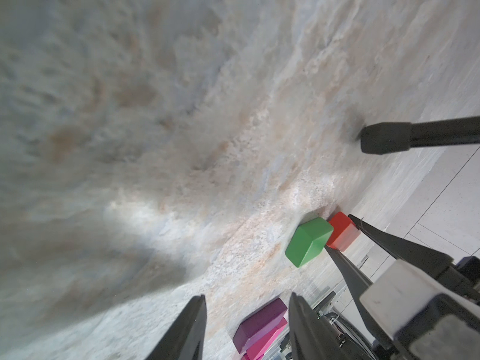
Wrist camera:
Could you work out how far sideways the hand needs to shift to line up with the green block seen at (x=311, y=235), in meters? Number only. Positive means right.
0.044
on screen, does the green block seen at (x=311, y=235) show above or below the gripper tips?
above
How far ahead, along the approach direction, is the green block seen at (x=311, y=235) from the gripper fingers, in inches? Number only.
2.0
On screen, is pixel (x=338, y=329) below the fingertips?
yes
